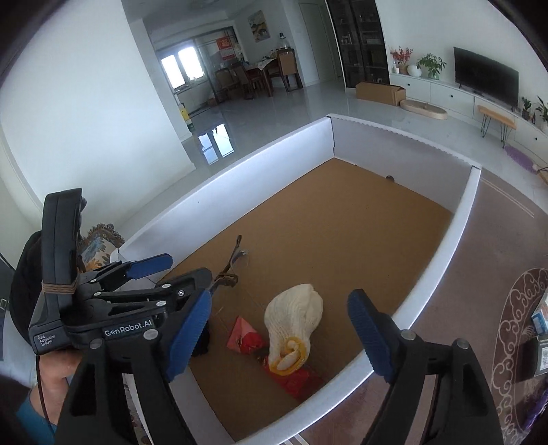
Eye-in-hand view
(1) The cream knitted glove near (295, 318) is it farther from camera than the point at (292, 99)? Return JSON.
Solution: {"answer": false}
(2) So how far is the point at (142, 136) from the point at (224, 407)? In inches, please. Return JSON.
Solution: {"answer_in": 74.0}
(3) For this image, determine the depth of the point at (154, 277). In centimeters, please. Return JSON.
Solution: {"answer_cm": 31.6}
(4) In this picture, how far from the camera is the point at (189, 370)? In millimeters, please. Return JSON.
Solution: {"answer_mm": 208}
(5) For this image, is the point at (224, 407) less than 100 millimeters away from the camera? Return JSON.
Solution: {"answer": false}
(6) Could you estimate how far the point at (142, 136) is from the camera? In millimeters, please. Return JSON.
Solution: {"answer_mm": 1343}
